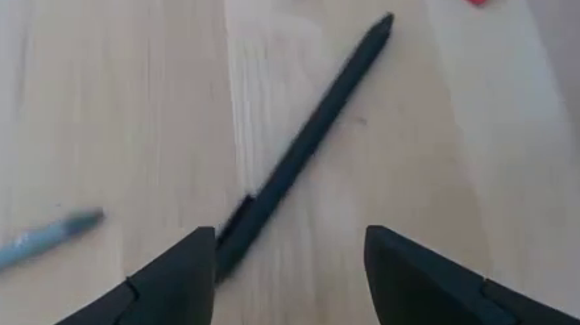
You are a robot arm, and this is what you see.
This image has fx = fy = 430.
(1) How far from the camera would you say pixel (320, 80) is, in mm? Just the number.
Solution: 186
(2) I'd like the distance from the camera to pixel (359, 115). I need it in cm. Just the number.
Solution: 18.1
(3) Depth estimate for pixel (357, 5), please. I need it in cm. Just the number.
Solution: 20.0
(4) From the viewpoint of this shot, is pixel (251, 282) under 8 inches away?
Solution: yes
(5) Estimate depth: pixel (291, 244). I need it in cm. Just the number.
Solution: 16.1
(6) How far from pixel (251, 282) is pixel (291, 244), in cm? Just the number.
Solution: 2.1
